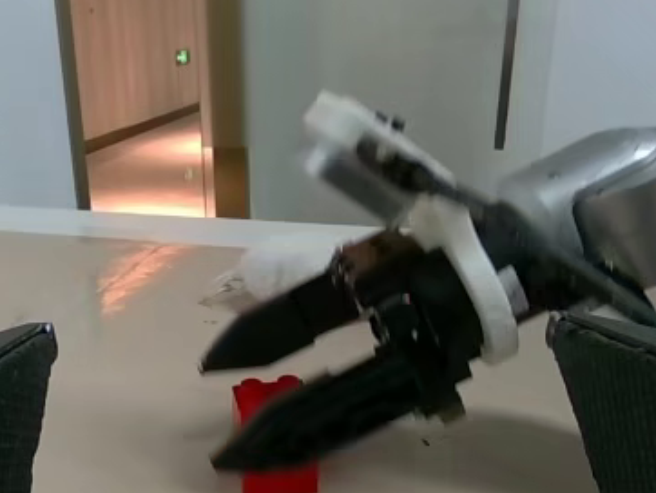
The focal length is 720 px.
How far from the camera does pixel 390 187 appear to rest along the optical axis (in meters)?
0.247

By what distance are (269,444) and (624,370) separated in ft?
0.569

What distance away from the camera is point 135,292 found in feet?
1.639

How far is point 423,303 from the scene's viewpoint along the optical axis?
0.243 meters

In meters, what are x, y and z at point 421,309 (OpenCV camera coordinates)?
(0.030, 0.021, 0.243)

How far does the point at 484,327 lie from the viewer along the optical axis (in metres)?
0.236

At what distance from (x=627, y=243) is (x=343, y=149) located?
0.112 m

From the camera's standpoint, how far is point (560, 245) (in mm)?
265

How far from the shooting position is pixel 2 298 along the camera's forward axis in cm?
48.1

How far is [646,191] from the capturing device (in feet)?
0.863

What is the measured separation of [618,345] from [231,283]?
44.2 centimetres

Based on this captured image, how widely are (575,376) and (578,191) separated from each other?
190mm

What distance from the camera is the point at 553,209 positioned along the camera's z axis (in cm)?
27.1

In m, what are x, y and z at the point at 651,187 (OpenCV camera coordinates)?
(0.110, -0.020, 0.262)

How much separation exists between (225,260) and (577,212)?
348 mm

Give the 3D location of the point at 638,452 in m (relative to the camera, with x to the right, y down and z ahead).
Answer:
(0.035, 0.023, 0.083)

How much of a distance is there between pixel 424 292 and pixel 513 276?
31mm

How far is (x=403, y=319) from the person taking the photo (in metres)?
0.244
